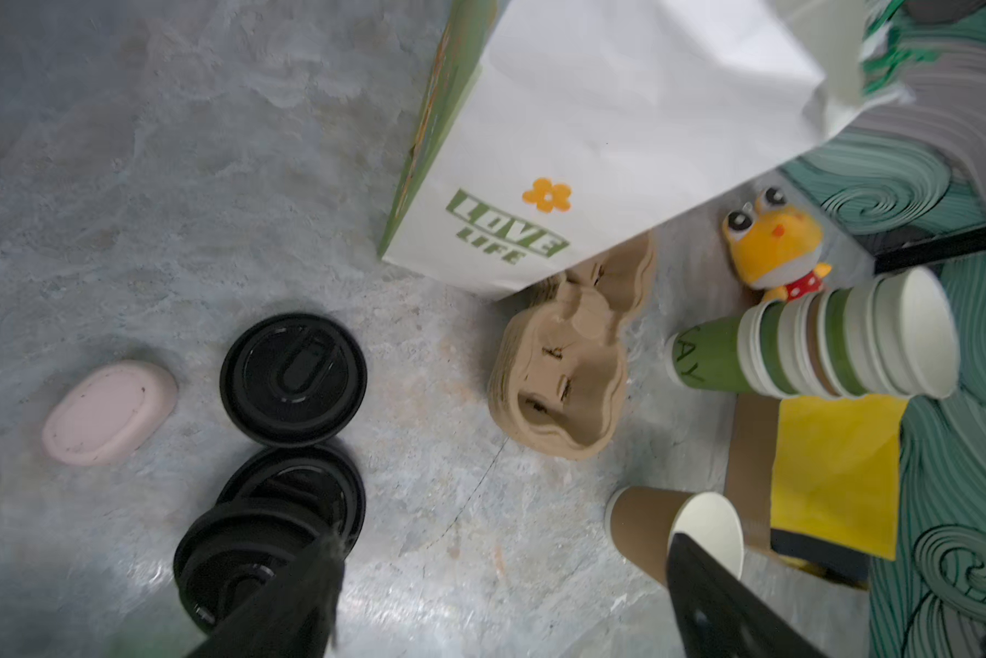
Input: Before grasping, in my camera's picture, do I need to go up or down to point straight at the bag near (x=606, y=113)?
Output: Up
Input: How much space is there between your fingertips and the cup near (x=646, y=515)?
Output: Around 27.2 cm
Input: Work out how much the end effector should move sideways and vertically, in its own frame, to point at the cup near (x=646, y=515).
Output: Right 12.5 cm / down 18.3 cm
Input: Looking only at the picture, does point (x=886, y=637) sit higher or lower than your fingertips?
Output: Lower
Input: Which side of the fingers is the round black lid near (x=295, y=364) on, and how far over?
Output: Left 13.6 cm
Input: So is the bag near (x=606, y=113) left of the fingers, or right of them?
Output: Right
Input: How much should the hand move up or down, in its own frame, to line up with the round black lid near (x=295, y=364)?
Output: Down 3.6 cm
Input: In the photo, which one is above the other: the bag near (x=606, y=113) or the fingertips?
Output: The bag near (x=606, y=113)
